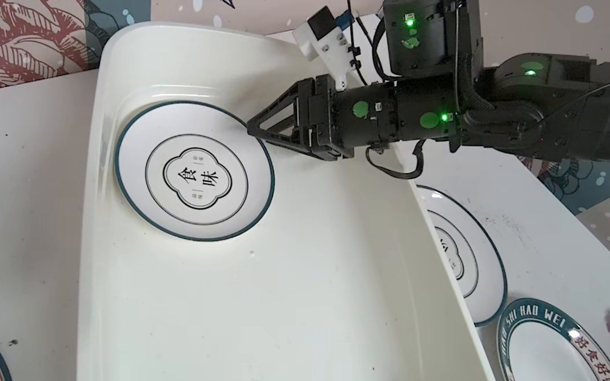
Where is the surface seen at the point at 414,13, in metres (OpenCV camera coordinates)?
(0.084, -0.131, 0.325)

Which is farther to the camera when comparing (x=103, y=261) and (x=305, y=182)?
(x=305, y=182)

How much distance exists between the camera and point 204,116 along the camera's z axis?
45.8cm

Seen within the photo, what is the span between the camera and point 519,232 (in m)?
0.64

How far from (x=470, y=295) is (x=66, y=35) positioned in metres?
0.57

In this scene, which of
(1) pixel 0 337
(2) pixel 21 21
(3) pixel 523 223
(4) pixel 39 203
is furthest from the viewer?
(3) pixel 523 223

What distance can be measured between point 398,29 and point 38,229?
36.0 cm

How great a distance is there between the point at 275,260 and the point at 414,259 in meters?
0.14

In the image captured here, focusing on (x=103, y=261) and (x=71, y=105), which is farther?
(x=71, y=105)

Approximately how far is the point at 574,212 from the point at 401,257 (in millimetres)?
523

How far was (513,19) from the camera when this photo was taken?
746mm

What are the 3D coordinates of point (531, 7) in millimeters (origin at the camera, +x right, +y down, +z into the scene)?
(372, -289, 722)

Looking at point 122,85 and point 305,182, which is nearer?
point 122,85

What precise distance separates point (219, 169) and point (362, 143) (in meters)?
0.16

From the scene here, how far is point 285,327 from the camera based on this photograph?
0.38 metres

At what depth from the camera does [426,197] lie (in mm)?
591

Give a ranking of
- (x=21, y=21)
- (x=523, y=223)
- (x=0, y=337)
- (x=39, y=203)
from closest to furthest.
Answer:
1. (x=0, y=337)
2. (x=39, y=203)
3. (x=21, y=21)
4. (x=523, y=223)

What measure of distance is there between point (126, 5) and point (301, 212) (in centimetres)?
31.8

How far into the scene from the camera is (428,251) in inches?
16.18

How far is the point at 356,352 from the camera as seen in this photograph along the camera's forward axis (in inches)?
15.95

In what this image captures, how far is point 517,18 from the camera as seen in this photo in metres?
0.74

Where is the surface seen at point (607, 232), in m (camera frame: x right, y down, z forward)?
(0.513, 0.068, 0.772)

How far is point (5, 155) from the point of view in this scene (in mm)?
344
